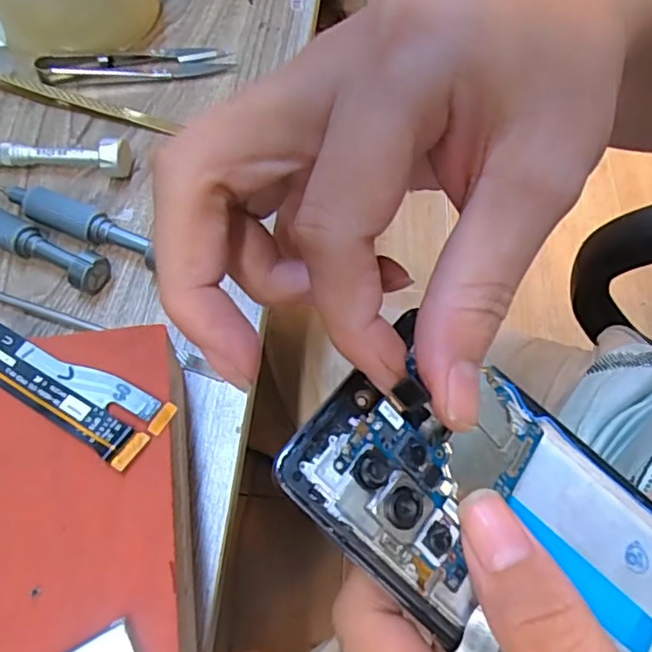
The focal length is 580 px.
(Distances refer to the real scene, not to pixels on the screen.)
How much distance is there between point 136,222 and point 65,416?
0.117 m

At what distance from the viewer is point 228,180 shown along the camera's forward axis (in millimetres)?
141

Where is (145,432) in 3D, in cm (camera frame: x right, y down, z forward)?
(-5.9, 3.5, 18.9)

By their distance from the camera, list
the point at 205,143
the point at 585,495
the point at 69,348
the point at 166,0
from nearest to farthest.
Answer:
the point at 205,143
the point at 585,495
the point at 69,348
the point at 166,0

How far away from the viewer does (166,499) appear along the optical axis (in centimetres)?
18.0

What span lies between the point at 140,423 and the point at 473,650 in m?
0.118

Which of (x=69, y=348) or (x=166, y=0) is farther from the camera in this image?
(x=166, y=0)

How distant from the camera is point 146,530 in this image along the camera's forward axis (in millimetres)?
175

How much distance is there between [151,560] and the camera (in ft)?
0.561

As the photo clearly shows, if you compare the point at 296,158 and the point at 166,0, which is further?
the point at 166,0

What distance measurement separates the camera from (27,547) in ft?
0.564

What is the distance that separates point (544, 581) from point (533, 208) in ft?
0.300

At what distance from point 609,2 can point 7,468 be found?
0.785 ft

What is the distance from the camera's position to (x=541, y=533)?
0.570 feet

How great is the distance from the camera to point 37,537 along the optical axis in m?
0.173

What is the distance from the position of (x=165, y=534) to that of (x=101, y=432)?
40 millimetres

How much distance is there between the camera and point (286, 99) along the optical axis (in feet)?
0.468

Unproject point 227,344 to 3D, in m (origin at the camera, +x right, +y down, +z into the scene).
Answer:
(-0.025, 0.005, 0.145)

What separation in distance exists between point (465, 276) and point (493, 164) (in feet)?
0.095

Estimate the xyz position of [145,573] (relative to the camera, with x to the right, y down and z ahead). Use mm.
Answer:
(-53, 72, 169)

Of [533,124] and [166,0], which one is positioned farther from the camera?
[166,0]

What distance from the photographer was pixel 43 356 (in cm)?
20.1

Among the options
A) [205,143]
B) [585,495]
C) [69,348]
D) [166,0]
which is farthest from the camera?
[166,0]
